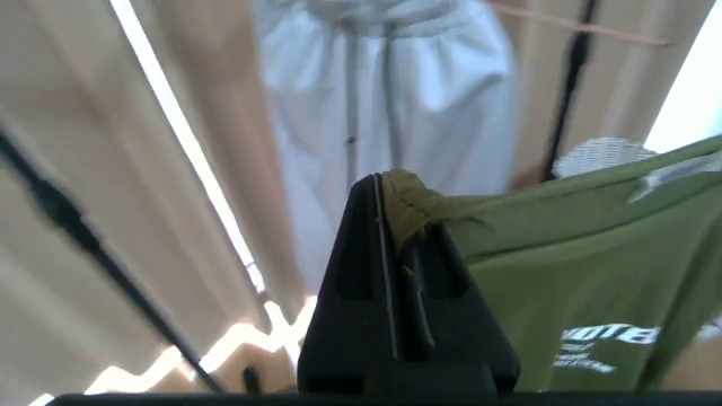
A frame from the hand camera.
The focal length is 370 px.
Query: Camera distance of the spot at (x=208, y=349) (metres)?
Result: 1.104 metres
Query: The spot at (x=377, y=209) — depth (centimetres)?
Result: 10.8 centimetres
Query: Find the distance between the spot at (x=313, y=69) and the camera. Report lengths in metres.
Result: 0.450 metres
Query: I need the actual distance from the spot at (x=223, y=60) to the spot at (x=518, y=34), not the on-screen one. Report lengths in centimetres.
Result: 64.9 centimetres
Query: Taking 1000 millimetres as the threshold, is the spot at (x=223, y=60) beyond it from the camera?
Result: Nope
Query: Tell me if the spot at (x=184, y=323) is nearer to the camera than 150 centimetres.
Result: Yep
